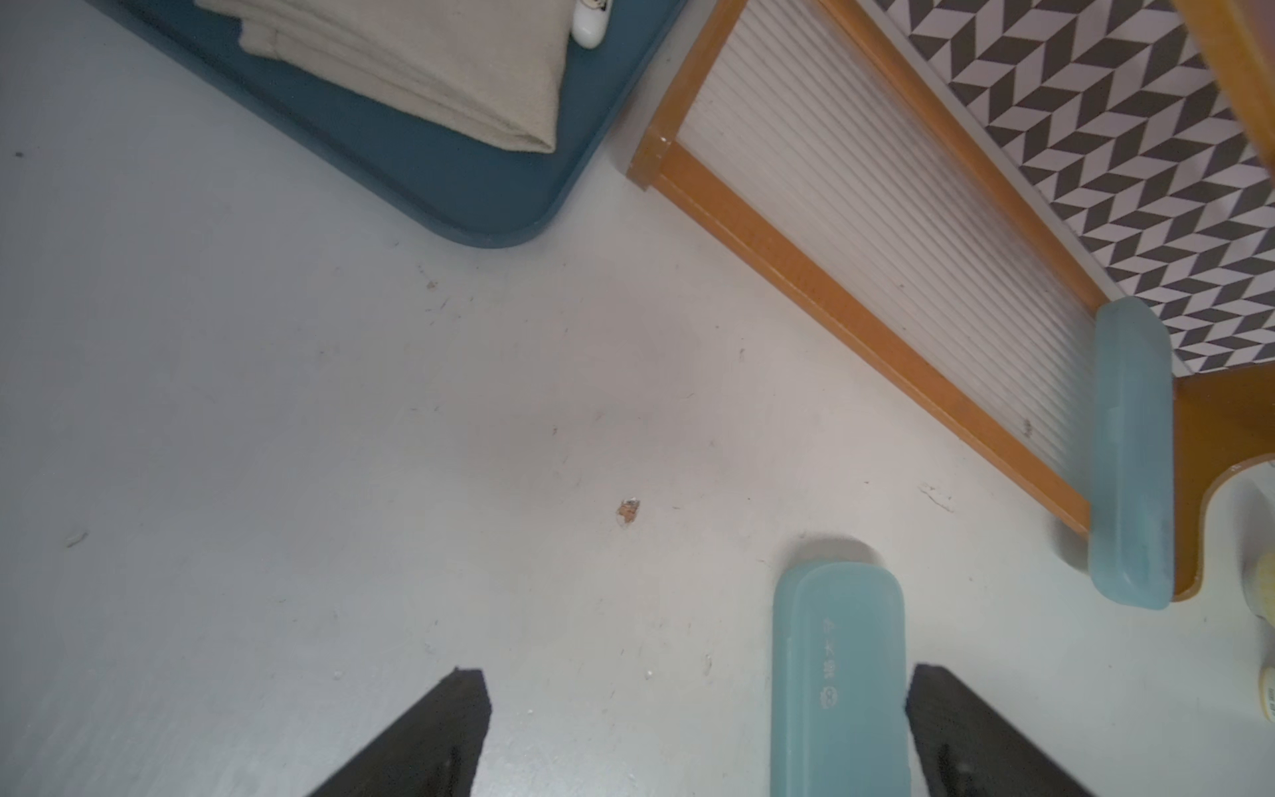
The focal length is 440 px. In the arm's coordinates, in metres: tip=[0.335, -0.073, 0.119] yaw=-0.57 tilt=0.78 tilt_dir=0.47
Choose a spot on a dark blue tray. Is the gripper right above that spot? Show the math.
Dark blue tray: at (443, 179)
Going straight down, the gripper lands at: (566, 600)
Gap right in the picture ≈ -0.059 m
Gap up in the picture ≈ 0.162 m
Picture right, in the arm's axes = (cos(yaw), sin(yaw)) = (cos(-0.57), sin(-0.57)) = (0.842, -0.540)
Picture up, in the arm's axes = (-sin(yaw), cos(yaw)) = (0.540, 0.842)
Move = gap right × picture right + gap up × picture up = -0.059 × (0.842, -0.540) + 0.162 × (0.540, 0.842) = (0.038, 0.168) m
Target = tip + move = (0.335, -0.073) + (0.038, 0.168) = (0.373, 0.095) m
Distance to move = √(0.038² + 0.168²) = 0.172 m
Lined up (within 0.02 m)? 0.172 ≥ 0.02, so no
